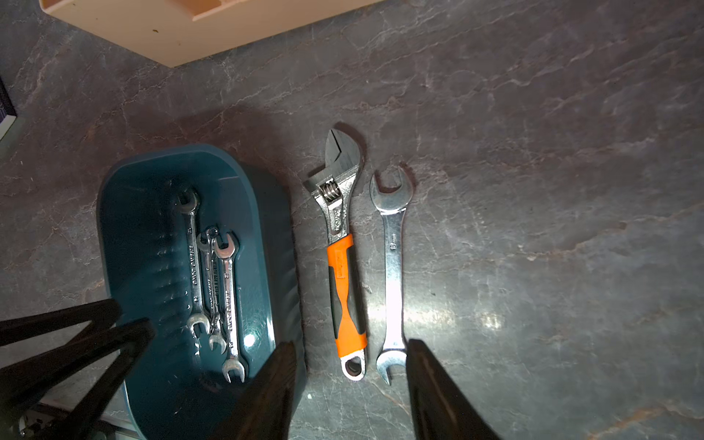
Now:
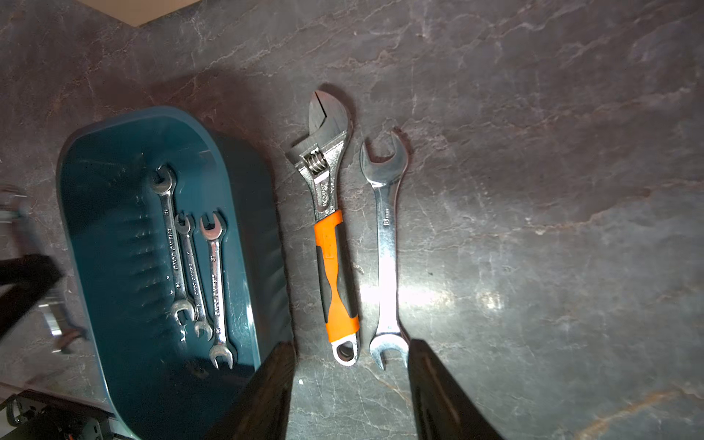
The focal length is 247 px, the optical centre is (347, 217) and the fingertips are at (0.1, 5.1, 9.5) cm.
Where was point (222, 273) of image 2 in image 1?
[235, 290]
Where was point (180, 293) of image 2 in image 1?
[197, 307]
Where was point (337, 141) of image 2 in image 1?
[350, 173]
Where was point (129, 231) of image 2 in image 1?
[153, 249]
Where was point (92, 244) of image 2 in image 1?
[121, 261]
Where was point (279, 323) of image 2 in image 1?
[293, 338]
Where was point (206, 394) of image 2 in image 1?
[217, 408]
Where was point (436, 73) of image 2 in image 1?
[437, 117]
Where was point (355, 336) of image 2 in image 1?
[363, 352]
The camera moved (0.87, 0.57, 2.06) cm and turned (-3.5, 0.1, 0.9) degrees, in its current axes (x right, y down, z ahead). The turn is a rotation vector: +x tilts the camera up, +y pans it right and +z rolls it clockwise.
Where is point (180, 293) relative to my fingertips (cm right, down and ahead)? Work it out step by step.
Match in image 1: (197, 307)
Lens distortion: small
With the camera's turn undone = (197, 307) rotated by (3.5, -0.1, -0.9) degrees = (201, 293)
Shift in x = 201 − 180 = 21 px
Pixels from centre = 201 − 347 = -146 px
Depth = (focal length × move right − pixels from centre × move ahead) / shift = (247 × 0.87 − (-146) × 2.06) / 21 = (214.89 − (-300.76)) / 21 = 515.65 / 21 = 24.6 cm
Right of the camera ≈ -16.6 cm
Down from the camera ≈ 7.1 cm
From the fingertips = (right, down, depth) − fingertips = (-16.6, 7.1, 24.6) − (0.1, 5.1, 9.5) = (-16.7, 2.0, 15.1) cm
Would closing now pinch that exact spot? no
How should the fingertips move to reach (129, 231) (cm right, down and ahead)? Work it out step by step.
Match in image 1: (153, 249)
Lens distortion: small
With the camera's turn undone = (153, 249) rotated by (3.5, -0.1, -0.9) degrees = (154, 237)
Shift in x = 154 − 129 = 25 px
Pixels from centre = 154 − 347 = -193 px
Depth = (focal length × move right − pixels from centre × move ahead) / shift = (247 × 0.87 − (-193) × 2.06) / 25 = (214.89 − (-397.58)) / 25 = 612.47 / 25 = 24.5 cm
Right of the camera = (x − centre x) × depth / focal length = (129 − 347) × 24.5 / 247 = -21.6 cm
Down from the camera = (y − centre y) × depth / focal length = (231 − 217) × 24.5 / 247 = 1.4 cm
From the fingertips = (right, down, depth) − fingertips = (-21.6, 1.4, 24.5) − (0.1, 5.1, 9.5) = (-21.7, -3.7, 15.0) cm
Would closing now pinch that exact spot? no
